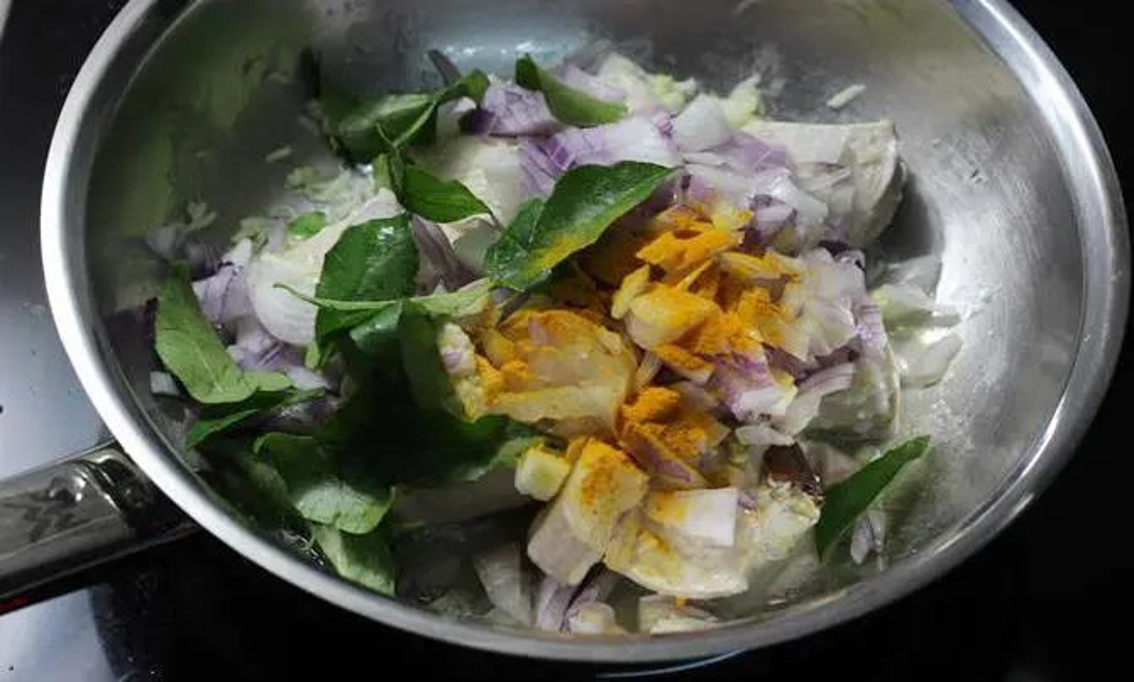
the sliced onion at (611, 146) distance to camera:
45 centimetres.
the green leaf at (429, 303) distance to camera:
41 centimetres.
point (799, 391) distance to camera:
42 centimetres.
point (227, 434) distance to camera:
41 centimetres.
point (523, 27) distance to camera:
51 centimetres.
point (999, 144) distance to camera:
47 centimetres.
